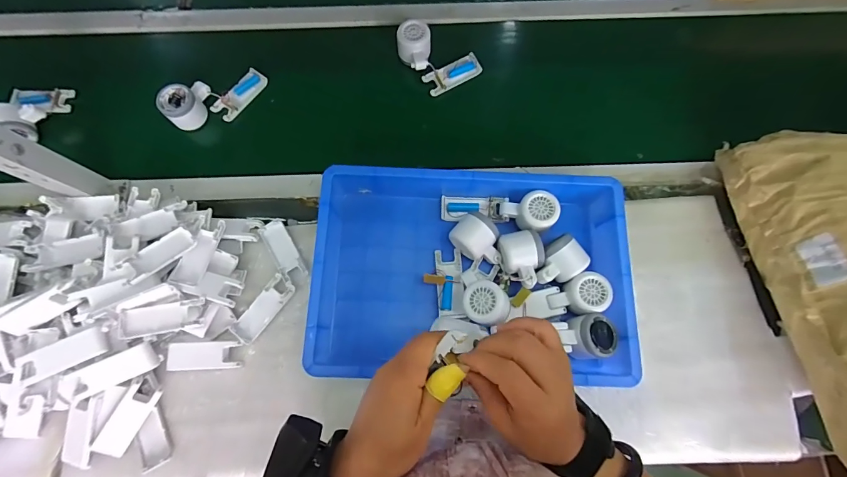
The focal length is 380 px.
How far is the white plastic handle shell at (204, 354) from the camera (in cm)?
54.5
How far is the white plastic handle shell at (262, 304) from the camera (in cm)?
56.7
